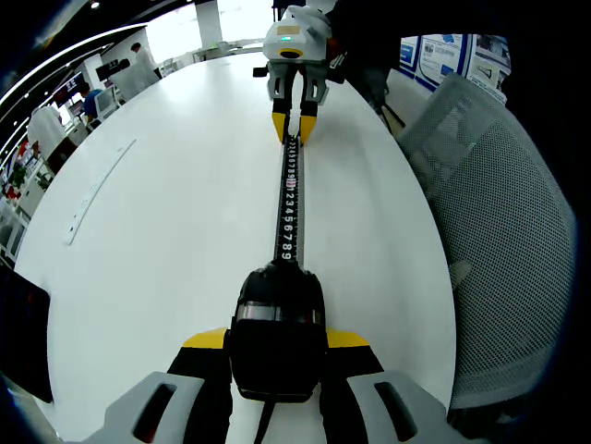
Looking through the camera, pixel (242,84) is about 18.6 inches away.
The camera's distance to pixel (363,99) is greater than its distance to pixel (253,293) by 11.5 inches.
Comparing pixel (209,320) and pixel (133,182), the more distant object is pixel (133,182).
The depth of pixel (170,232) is 8.0 inches.
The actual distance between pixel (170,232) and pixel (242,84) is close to 21.0 inches.
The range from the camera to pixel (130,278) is 6.8 inches.
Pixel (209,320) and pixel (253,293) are 3.7 inches apart.
